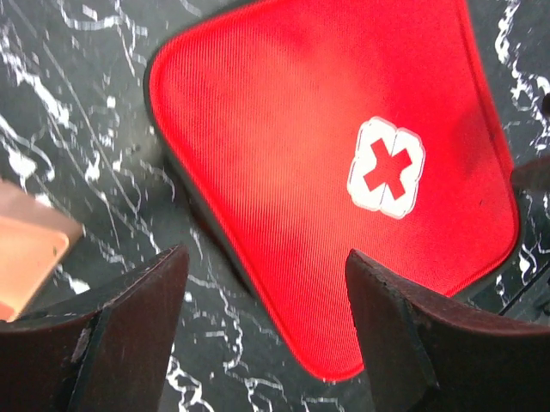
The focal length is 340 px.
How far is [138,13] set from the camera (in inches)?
10.07

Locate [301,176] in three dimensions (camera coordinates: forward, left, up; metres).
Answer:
(0.200, -0.019, 0.019)

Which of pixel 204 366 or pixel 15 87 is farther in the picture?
pixel 204 366

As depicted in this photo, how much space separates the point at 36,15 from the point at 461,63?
0.304 meters

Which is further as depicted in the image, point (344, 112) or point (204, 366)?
point (204, 366)

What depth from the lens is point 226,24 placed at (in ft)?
0.607

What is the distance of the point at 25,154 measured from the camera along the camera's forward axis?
0.248m

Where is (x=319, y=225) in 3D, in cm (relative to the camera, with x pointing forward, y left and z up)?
(20.7, -3.1, -1.1)

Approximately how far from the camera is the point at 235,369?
32.1 cm

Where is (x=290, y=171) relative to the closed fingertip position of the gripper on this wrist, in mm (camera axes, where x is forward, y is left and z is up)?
(49, -14, 41)

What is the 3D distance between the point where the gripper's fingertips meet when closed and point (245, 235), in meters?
0.051

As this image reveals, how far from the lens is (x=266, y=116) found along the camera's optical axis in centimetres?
19.4

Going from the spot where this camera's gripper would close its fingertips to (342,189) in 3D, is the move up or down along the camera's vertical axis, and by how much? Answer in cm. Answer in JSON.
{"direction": "up", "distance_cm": 3.1}

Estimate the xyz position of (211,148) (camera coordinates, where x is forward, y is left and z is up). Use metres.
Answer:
(0.188, 0.032, 0.033)

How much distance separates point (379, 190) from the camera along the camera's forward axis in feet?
0.704

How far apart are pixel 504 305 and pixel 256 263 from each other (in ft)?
1.226

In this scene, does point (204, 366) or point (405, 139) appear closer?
point (405, 139)

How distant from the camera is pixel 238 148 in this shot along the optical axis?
19.1 cm

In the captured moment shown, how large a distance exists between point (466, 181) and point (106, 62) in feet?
0.932

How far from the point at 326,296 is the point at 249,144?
109mm

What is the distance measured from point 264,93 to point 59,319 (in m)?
0.159

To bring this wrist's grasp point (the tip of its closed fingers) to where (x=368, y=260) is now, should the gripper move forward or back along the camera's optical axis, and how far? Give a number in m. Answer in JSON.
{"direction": "back", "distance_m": 0.032}

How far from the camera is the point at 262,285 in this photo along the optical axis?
20.8 cm

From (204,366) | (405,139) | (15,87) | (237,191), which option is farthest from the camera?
(204,366)

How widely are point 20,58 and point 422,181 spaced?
11.67 inches

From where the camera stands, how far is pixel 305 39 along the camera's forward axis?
0.647 feet

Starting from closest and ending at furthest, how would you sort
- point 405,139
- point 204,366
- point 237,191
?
point 237,191
point 405,139
point 204,366
